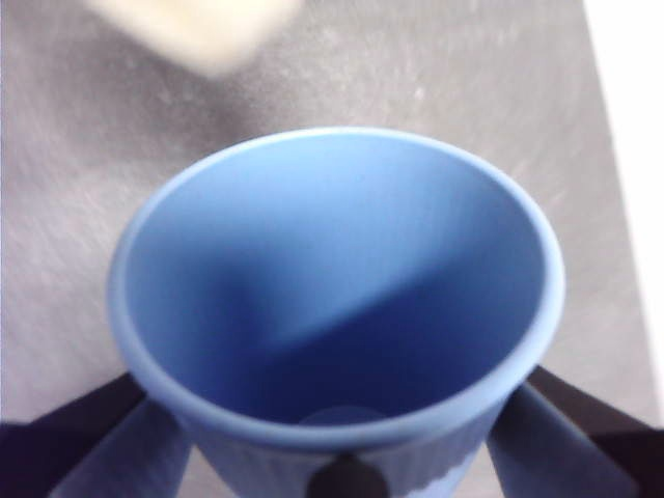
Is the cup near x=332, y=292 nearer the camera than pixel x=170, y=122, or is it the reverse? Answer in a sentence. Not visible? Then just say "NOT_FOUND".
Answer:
The cup near x=332, y=292 is nearer.
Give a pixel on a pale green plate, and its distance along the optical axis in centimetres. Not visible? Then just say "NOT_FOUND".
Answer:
NOT_FOUND
